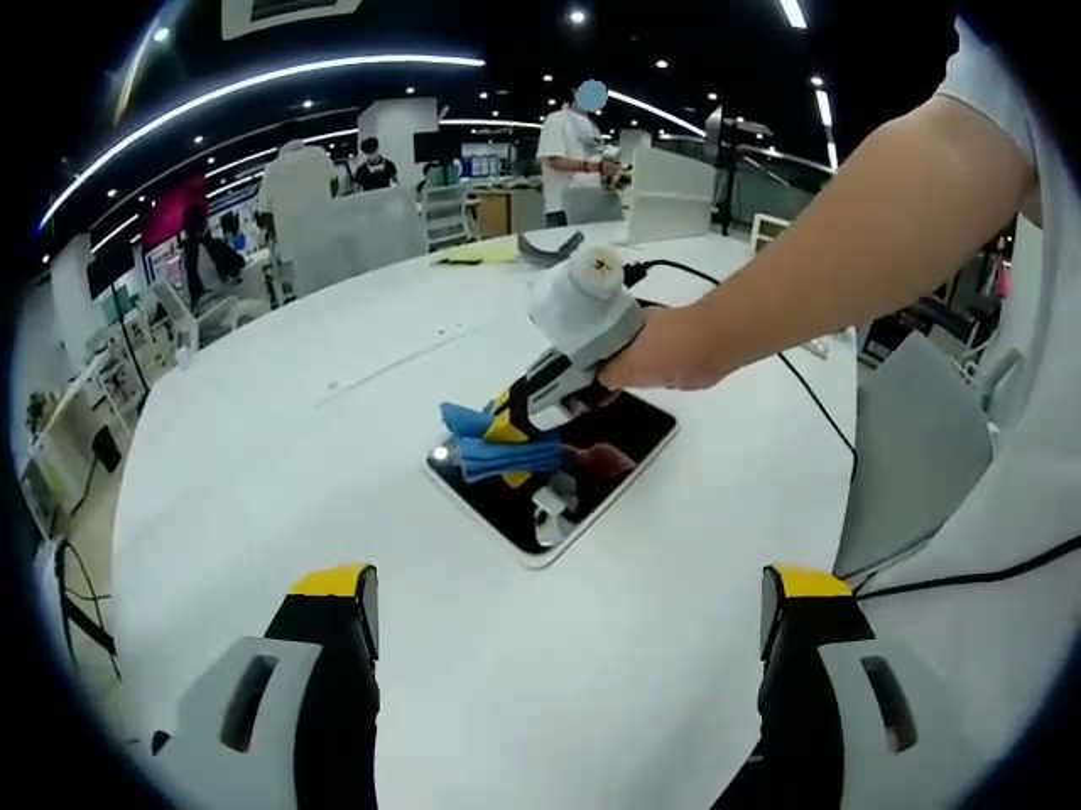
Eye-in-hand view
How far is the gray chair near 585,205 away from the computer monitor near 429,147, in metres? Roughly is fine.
Roughly 2.74 m.
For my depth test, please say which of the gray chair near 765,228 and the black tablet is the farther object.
The gray chair.
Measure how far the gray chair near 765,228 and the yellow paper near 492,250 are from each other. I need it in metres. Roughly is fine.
Roughly 1.09 m.
